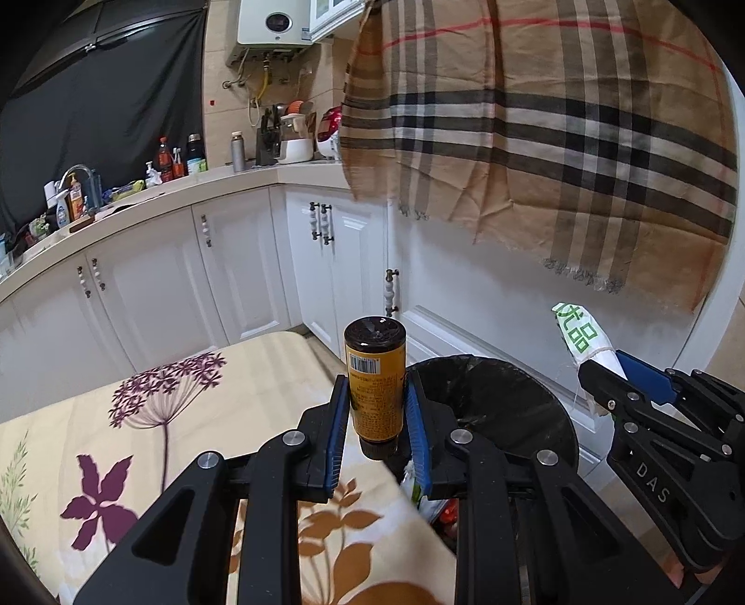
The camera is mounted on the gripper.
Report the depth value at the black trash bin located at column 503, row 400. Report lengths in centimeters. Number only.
38.5
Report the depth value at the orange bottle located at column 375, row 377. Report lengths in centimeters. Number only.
9.8
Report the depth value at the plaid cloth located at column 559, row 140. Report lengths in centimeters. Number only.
22.3
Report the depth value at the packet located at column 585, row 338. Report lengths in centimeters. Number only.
14.2
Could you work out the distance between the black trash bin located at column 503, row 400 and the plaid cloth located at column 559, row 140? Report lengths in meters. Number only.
0.361
